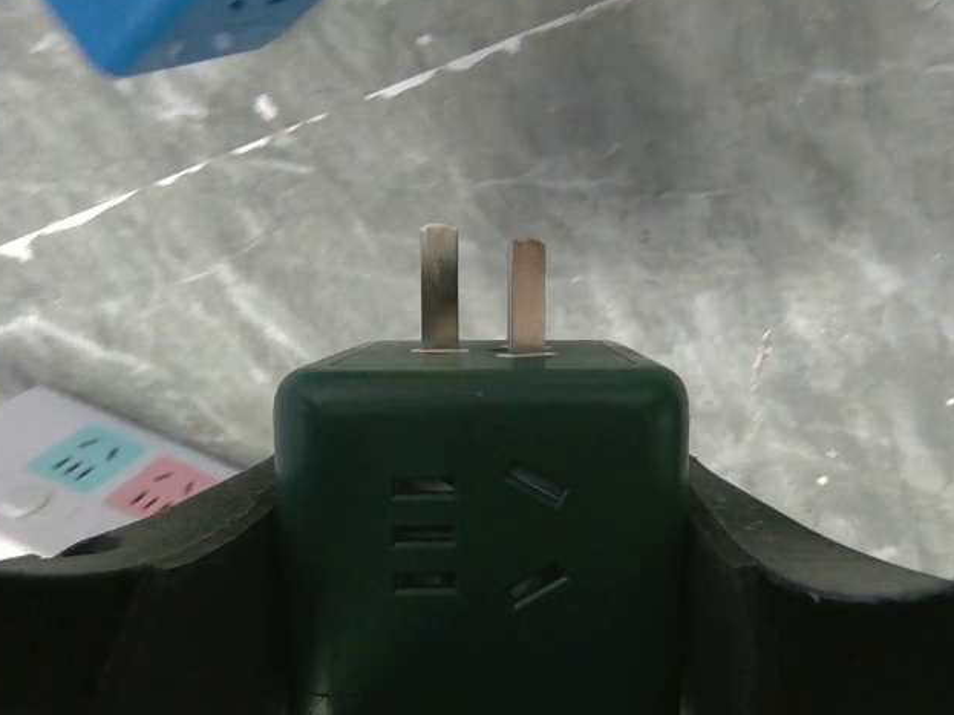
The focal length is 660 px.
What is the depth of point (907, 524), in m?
0.20
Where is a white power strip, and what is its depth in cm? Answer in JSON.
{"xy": [49, 473], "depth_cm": 28.4}
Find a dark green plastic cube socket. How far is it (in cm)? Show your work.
Position in the image: (483, 470)
Edge pixels: (280, 528), (685, 528)
Size in pixels = 685 - 280 = 405 px
Real size ≈ 5.2 cm
Depth = focal length × real size / size in pixels = 660 × 5.2 / 405 = 8.5 cm
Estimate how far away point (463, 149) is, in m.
0.19
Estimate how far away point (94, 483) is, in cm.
28.4
